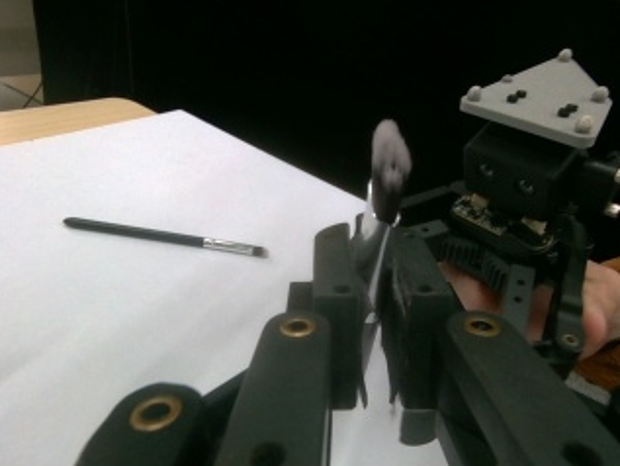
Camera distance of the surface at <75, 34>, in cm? 116.3 centimeters or so.
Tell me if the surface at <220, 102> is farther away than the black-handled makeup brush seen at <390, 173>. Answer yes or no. yes
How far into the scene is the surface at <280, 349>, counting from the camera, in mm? About 64 millimeters.
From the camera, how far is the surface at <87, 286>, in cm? That's 27.9 centimeters.
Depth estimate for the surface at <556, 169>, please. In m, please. Estimated at 0.176 meters.
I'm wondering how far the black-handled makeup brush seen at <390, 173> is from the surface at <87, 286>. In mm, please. Best guess: 258 millimeters.
